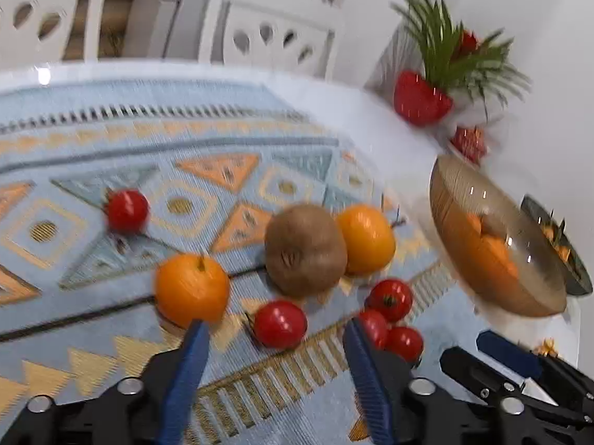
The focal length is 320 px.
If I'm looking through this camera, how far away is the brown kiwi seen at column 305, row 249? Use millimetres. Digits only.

189

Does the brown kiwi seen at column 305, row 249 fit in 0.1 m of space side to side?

yes

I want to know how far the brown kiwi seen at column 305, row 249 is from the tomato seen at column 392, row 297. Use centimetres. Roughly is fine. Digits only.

8

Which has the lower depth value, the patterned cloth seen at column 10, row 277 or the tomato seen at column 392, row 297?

patterned cloth

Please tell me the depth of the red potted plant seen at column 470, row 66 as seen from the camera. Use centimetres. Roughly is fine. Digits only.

55

